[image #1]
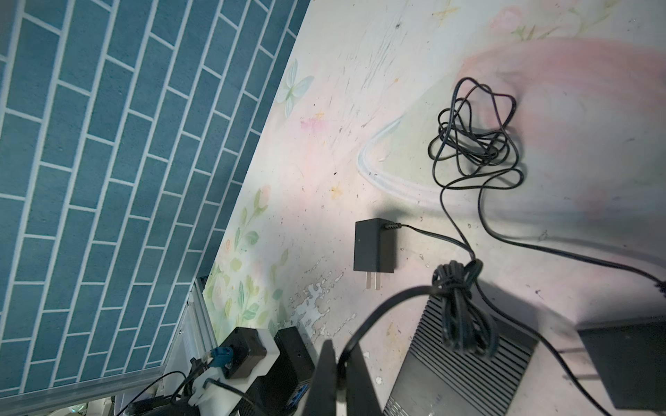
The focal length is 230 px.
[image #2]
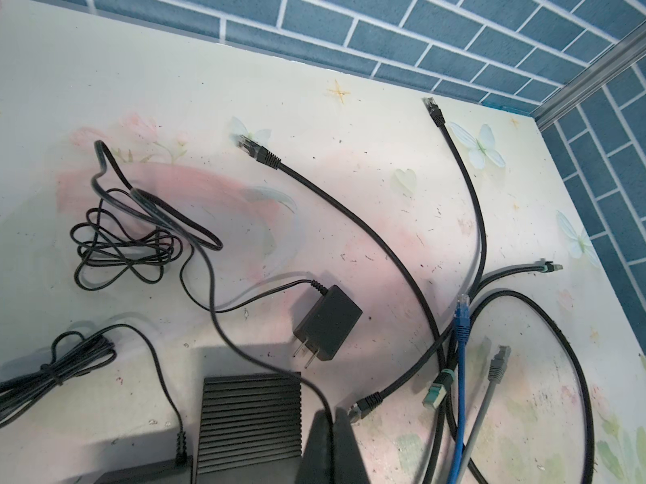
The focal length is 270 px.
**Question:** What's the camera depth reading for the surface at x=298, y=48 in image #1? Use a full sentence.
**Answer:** The camera sees the surface at x=298, y=48 in image #1 at a depth of 46.5 cm.

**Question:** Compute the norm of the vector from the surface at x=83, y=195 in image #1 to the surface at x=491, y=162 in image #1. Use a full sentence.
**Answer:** The surface at x=83, y=195 in image #1 and the surface at x=491, y=162 in image #1 are 63.3 cm apart.

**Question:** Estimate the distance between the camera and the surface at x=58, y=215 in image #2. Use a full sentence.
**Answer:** The scene depth at the surface at x=58, y=215 in image #2 is 20.5 cm.

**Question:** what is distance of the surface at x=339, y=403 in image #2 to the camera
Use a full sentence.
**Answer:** The camera is separated from the surface at x=339, y=403 in image #2 by 22.3 cm.

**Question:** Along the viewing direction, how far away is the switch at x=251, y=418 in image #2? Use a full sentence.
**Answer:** Relative to the camera, the switch at x=251, y=418 in image #2 sits at a depth of 17.3 cm.

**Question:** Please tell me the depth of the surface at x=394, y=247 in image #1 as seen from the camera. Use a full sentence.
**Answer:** The distance from the camera to the surface at x=394, y=247 in image #1 is 24.2 cm.

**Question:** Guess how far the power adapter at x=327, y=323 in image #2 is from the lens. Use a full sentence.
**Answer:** The power adapter at x=327, y=323 in image #2 has a depth from the camera of 21.8 cm.

